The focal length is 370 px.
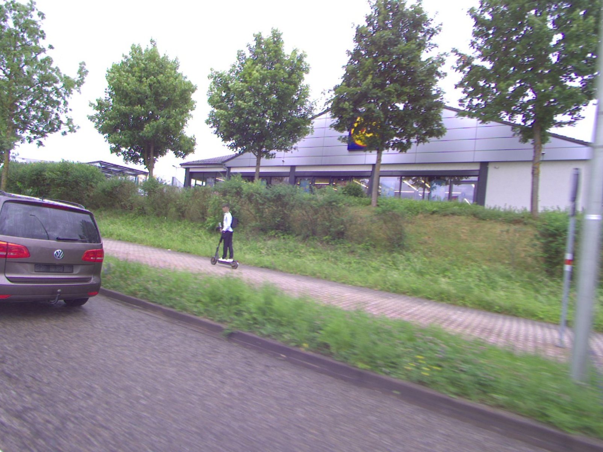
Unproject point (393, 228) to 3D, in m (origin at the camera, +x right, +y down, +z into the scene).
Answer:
(3.48, 0.09, 14.27)

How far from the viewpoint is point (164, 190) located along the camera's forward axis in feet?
67.7

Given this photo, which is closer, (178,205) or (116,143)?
(178,205)

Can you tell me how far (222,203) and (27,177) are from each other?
20745mm

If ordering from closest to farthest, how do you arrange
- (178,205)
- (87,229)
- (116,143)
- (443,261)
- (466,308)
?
1. (87,229)
2. (466,308)
3. (443,261)
4. (178,205)
5. (116,143)

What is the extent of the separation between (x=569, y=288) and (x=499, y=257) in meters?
2.49

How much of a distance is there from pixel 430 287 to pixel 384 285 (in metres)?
1.30

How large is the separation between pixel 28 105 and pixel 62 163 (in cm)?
1373

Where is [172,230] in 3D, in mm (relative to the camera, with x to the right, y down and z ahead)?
(-6846, 228, 19423)

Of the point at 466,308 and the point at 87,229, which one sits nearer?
the point at 87,229

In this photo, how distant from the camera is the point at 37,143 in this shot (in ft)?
45.7

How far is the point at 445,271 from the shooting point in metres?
12.9

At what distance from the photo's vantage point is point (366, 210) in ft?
57.9

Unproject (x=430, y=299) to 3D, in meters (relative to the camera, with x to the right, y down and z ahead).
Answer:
(3.59, 1.97, 10.46)

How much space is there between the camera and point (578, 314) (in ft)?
14.3

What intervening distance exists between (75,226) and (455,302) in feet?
30.0

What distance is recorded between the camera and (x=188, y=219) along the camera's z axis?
67.2ft

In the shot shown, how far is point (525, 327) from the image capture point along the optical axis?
8166mm

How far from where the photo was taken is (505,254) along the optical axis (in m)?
13.6

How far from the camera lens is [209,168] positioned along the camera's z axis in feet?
107

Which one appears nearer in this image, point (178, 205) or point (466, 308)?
point (466, 308)

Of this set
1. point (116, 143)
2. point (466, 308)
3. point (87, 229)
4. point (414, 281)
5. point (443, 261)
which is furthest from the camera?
point (116, 143)

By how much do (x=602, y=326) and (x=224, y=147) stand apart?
62.6 ft
